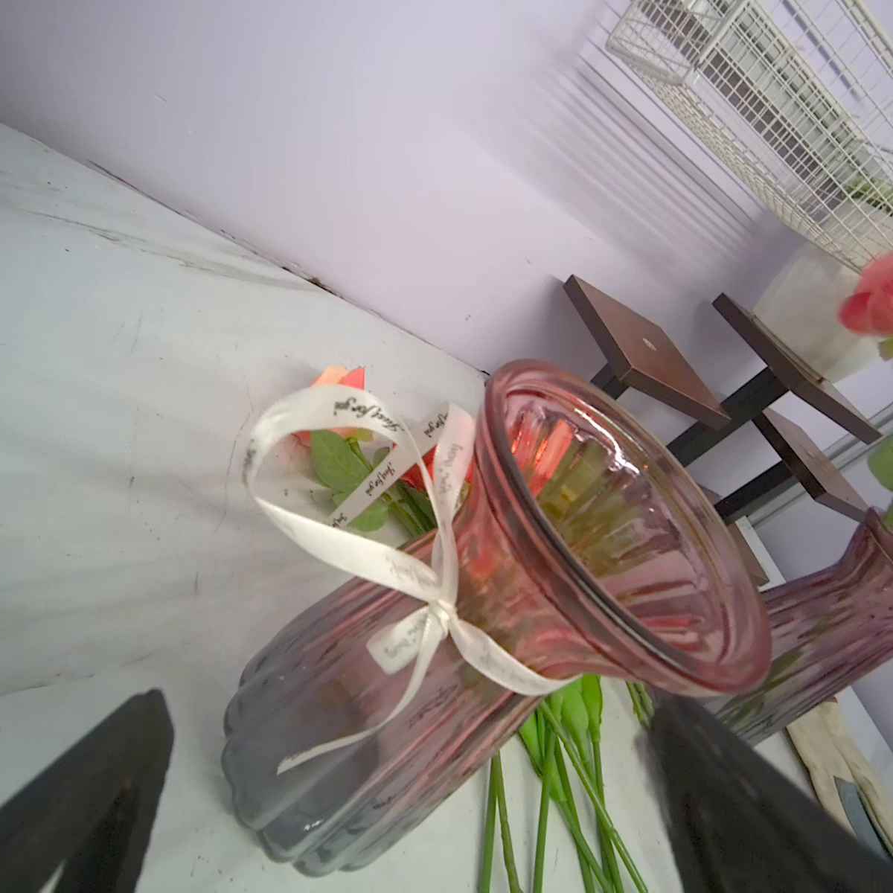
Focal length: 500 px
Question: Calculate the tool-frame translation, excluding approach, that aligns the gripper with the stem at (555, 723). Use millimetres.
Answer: The sideways and vertical offset from the gripper's axis to the stem at (555, 723) is 93 mm to the right and 222 mm down.

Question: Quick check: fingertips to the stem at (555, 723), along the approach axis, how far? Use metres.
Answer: For the fingertips to be even with the stem at (555, 723), the arm must advance 0.157 m.

